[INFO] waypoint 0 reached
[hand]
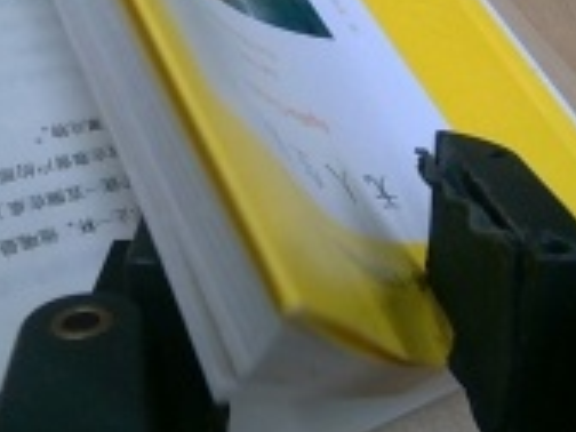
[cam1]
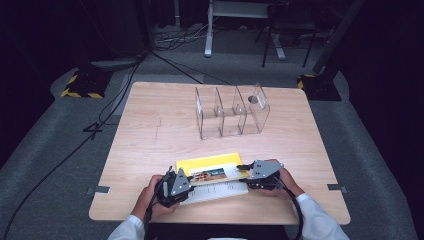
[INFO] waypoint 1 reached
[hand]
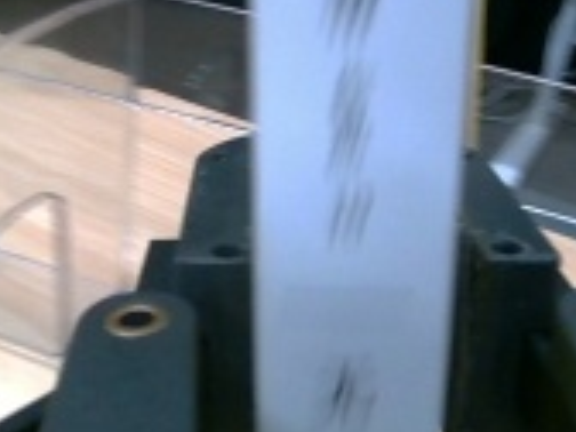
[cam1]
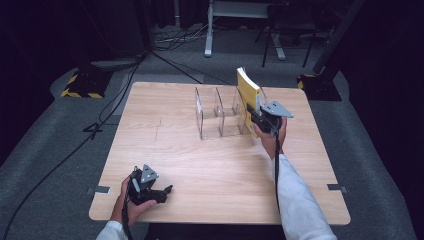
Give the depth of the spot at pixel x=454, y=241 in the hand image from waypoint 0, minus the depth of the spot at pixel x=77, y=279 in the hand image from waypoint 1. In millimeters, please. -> -162 mm
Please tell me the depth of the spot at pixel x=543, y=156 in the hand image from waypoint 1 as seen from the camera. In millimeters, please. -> 198 mm
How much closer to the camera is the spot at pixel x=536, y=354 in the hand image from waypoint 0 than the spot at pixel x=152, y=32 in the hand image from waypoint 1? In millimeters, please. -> 155 mm
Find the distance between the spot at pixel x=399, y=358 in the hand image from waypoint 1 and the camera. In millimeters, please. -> 67 mm
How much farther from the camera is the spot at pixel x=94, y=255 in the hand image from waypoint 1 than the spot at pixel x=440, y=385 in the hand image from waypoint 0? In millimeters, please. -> 125 mm
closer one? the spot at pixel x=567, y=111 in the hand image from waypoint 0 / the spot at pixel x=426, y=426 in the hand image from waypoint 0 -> The spot at pixel x=426, y=426 in the hand image from waypoint 0
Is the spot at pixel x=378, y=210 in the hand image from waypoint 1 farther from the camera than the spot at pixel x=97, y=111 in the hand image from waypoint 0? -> No
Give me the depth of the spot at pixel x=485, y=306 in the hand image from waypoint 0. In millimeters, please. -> 81 mm
